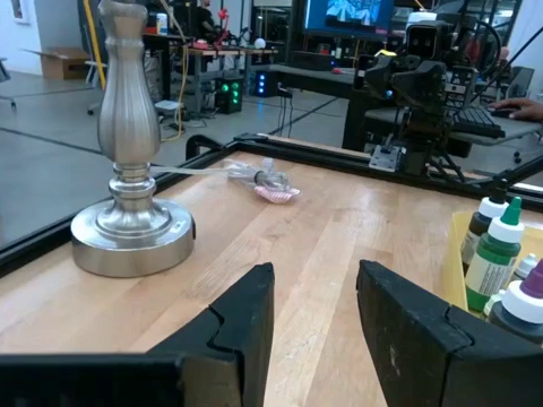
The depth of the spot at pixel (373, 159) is 0.7 metres.
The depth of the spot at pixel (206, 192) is 0.6 metres.
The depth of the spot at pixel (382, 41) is 1.6 metres.
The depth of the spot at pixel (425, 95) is 0.5 metres.
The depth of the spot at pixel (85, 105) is 4.6 metres.
